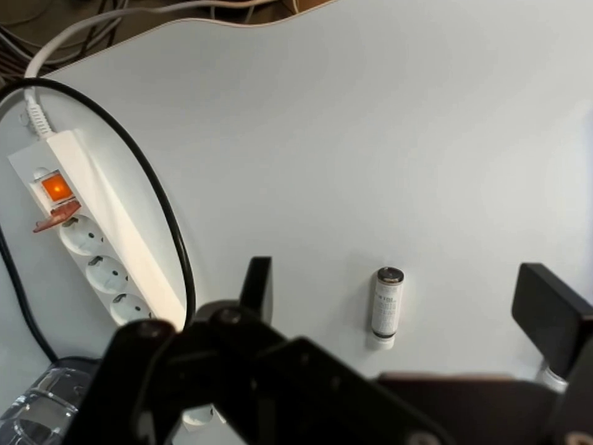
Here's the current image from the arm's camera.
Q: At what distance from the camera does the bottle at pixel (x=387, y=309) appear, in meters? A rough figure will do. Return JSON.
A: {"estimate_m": 0.41}
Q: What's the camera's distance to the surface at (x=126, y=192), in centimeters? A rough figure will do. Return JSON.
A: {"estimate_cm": 42}
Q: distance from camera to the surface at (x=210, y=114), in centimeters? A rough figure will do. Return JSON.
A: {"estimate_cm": 38}
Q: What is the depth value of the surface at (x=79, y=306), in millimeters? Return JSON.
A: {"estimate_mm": 489}
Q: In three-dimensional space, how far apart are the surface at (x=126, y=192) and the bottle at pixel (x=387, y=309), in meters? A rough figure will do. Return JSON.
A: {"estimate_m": 0.26}
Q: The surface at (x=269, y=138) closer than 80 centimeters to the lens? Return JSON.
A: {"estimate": true}
